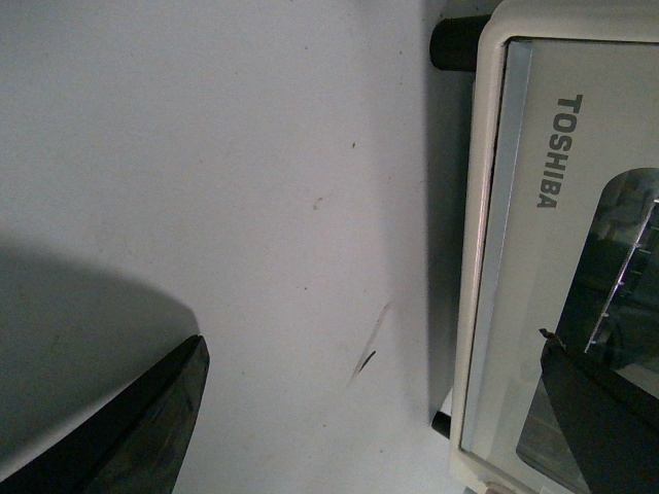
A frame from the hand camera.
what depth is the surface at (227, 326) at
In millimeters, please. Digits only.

107

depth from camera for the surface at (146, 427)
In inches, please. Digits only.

2.9

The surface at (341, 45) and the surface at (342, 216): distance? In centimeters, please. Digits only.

5.0

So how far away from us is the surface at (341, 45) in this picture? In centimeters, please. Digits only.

10.7

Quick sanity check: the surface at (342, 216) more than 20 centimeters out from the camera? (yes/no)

No

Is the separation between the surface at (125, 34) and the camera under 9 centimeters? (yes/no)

Yes

